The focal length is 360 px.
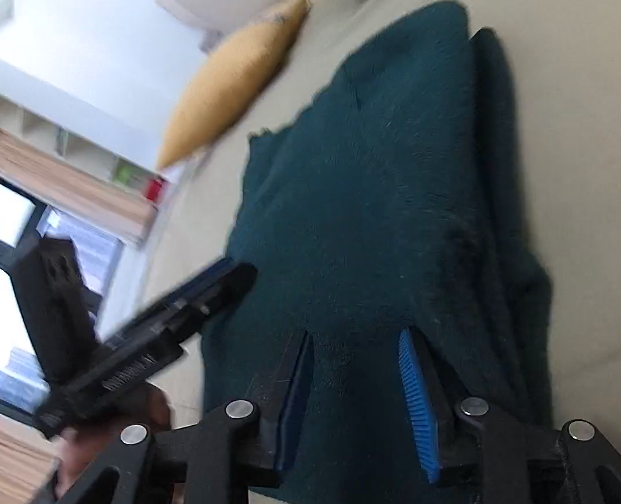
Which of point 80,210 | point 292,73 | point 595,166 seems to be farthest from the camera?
point 80,210

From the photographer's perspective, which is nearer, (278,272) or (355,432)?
(355,432)

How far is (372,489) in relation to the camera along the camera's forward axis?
10.4 centimetres

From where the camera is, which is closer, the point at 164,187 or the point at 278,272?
the point at 278,272

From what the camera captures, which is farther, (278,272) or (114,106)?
(114,106)

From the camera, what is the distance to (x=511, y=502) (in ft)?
0.137

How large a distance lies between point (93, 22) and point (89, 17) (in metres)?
0.051

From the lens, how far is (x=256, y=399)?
8.2 centimetres

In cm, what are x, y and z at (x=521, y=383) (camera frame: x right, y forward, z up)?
(5.4, 7.7, -3.5)

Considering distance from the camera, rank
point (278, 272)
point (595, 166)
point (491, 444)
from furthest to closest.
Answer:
1. point (278, 272)
2. point (595, 166)
3. point (491, 444)

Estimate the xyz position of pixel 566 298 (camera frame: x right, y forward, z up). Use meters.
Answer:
(0.069, 0.079, -0.013)

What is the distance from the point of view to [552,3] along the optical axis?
10.8 centimetres

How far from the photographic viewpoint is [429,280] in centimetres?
10.1

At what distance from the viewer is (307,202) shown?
0.658 feet

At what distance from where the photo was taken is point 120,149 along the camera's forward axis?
2.188m

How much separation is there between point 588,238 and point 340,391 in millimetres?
104

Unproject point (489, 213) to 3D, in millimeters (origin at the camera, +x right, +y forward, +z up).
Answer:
(58, 107, 13)

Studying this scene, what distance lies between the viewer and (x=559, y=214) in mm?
88

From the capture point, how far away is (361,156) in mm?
175

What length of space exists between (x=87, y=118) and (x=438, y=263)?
2.533m

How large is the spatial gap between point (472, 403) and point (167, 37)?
2344mm

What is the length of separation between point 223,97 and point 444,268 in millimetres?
589

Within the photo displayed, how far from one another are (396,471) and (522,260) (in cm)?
7.9
